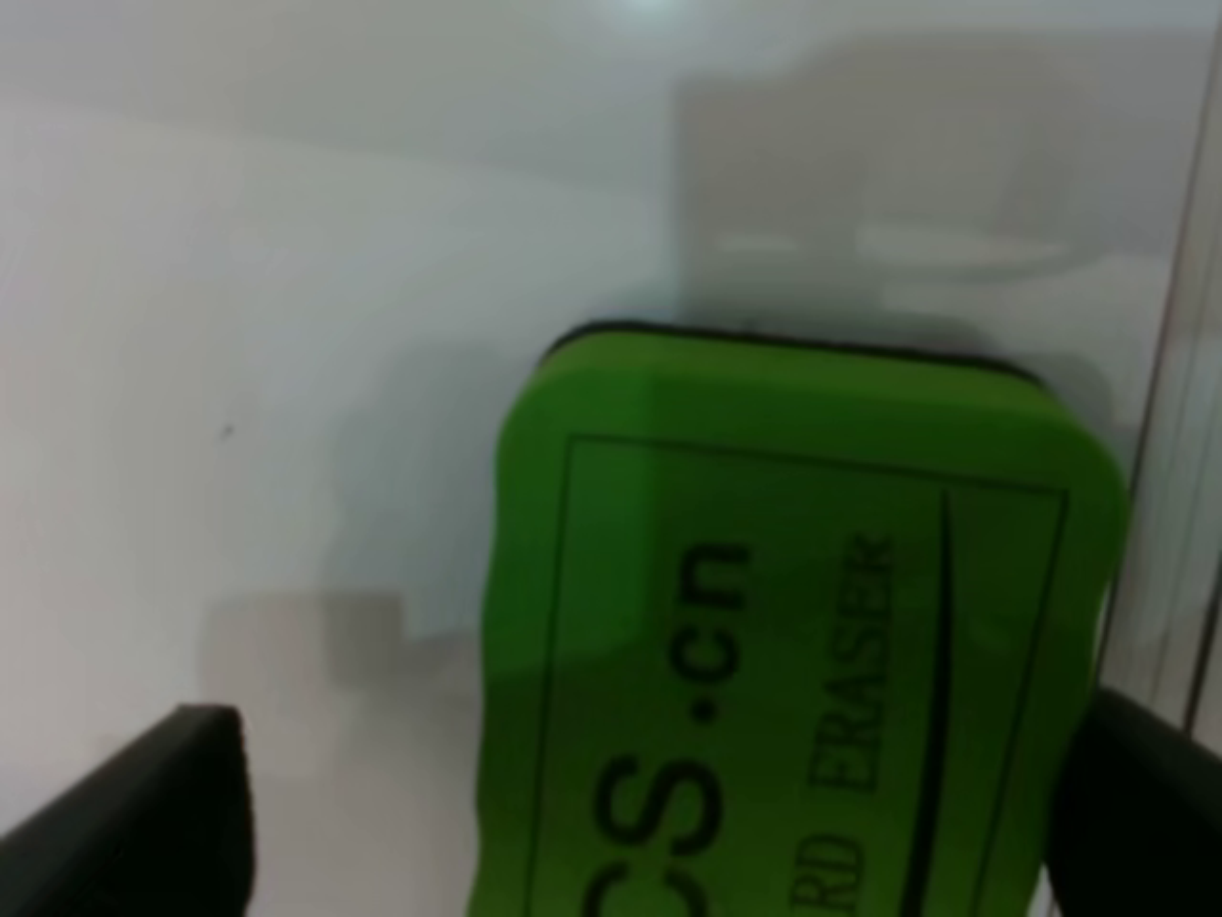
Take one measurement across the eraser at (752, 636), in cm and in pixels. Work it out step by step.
Actual size ≈ 6.1 cm
Opposite edges: (484, 613), (1093, 667)
Size in the image = sqrt((1093 - 484)^2 + (667 - 613)^2) = 611 px
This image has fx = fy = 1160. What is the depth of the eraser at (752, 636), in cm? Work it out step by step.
Distance from the camera = focal length * actual size / size in the image = 1160 * 6.1 / 611 = 11.6 cm
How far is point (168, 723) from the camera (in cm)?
10.7
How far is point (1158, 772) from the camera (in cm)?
10.0
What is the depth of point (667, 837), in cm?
12.6
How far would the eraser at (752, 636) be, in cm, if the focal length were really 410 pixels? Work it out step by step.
Distance from the camera = focal length * actual size / size in the image = 410 * 6.1 / 611 = 4.1 cm
